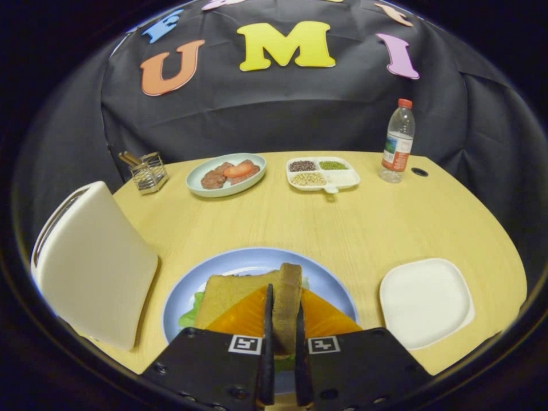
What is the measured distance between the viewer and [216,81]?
1.685 ft

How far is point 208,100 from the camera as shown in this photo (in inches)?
22.01

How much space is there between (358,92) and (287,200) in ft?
1.94

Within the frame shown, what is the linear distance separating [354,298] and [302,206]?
0.20 meters

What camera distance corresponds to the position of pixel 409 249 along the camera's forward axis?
216mm

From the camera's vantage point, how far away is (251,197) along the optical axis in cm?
37.0

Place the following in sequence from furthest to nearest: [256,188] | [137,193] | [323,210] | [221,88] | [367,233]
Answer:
[221,88] → [137,193] → [256,188] → [323,210] → [367,233]

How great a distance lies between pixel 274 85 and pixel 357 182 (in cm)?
51.8

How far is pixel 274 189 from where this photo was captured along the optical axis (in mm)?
389

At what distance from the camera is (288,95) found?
1.840 ft

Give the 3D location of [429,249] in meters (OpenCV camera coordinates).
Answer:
(0.246, 0.079, 0.205)

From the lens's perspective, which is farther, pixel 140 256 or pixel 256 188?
pixel 256 188

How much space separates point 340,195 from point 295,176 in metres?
0.11

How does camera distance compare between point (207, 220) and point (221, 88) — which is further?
point (221, 88)

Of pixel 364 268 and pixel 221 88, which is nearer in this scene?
pixel 364 268

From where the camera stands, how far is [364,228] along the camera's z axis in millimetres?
268

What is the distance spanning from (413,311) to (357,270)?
4.06 inches

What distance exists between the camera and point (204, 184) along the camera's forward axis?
0.42 meters

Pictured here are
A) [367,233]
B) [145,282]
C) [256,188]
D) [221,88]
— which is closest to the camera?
[145,282]

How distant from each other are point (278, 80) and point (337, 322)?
29.61 inches

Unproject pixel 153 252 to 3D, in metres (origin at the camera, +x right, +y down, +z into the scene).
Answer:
(-0.182, 0.078, 0.221)

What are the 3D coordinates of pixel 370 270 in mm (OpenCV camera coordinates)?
(123, 97, 201)

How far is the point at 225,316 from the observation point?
0.288 feet
